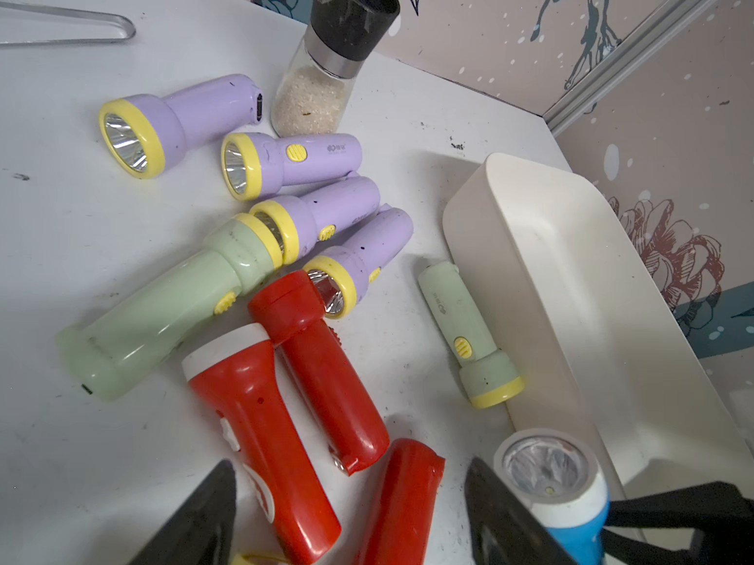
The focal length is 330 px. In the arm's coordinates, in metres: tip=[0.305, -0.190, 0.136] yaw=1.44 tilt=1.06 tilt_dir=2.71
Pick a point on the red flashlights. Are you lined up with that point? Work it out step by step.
Red flashlights: pixel (322, 374)
Where the gripper would land if lowered straight down: (264, 478)
Error right in the image ≈ 0.029 m
Error up in the image ≈ 0.052 m
Image right, in the arm's axes = (cos(yaw), sin(yaw)) = (cos(1.44), sin(1.44)) = (0.130, 0.991)
Image up, in the arm's axes = (-sin(yaw), cos(yaw)) = (-0.991, 0.130)
Move = error right × image right + error up × image up = 0.029 × (0.130, 0.991) + 0.052 × (-0.991, 0.130) = (-0.048, 0.035) m
New position = tip + move = (0.305, -0.190) + (-0.048, 0.035) = (0.257, -0.155) m
Length of the move = √((-0.048)² + 0.035²) = 0.059 m
Lined up (within 0.02 m)? 0.059 ≥ 0.02, so no
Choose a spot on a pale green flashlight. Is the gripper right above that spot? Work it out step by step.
Pale green flashlight: pixel (466, 330)
Where the gripper would land if lowered straight down: (264, 478)
Error right in the image ≈ 0.160 m
Error up in the image ≈ 0.105 m
Image right, in the arm's axes = (cos(yaw), sin(yaw)) = (cos(1.44), sin(1.44)) = (0.130, 0.991)
Image up, in the arm's axes = (-sin(yaw), cos(yaw)) = (-0.991, 0.130)
Move = error right × image right + error up × image up = 0.160 × (0.130, 0.991) + 0.105 × (-0.991, 0.130) = (-0.083, 0.172) m
New position = tip + move = (0.305, -0.190) + (-0.083, 0.172) = (0.222, -0.018) m
Length of the move = √((-0.083)² + 0.172²) = 0.191 m
Lined up (within 0.02 m)? 0.191 ≥ 0.02, so no
